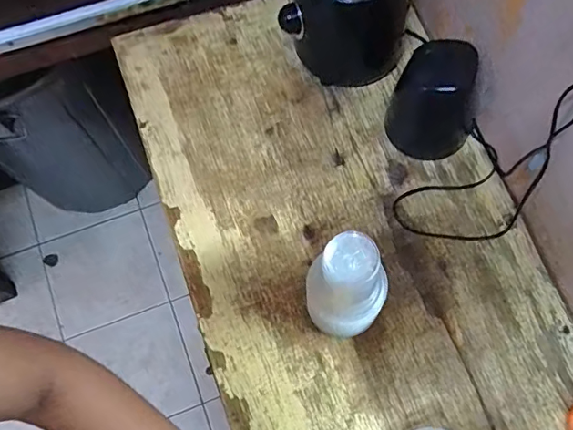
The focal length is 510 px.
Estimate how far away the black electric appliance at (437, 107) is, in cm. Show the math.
Edge pixels: (432, 40), (432, 161)
Actual size ≈ 15.7 cm
Size in the image = 161 − 40 = 121 px
Depth = focal length × actual size ÷ size in the image = 510 × 15.7 ÷ 121 = 66.2 cm
